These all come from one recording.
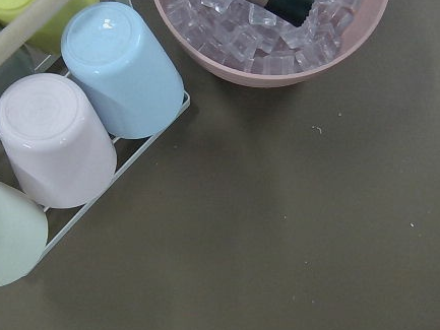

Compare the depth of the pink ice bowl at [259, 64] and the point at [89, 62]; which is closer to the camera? point at [89, 62]
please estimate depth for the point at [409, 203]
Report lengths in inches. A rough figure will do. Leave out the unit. 18
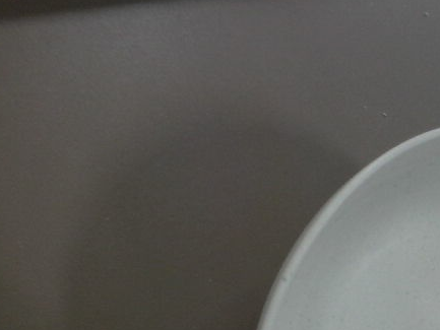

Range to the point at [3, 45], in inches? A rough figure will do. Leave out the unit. 9
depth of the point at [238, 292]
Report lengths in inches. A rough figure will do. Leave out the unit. 9
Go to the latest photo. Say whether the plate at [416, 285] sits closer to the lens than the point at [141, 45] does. yes
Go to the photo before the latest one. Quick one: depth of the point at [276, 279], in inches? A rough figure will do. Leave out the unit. 17
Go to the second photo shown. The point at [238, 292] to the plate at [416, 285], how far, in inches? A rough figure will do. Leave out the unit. 3
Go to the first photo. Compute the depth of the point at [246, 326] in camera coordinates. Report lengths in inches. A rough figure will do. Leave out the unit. 17
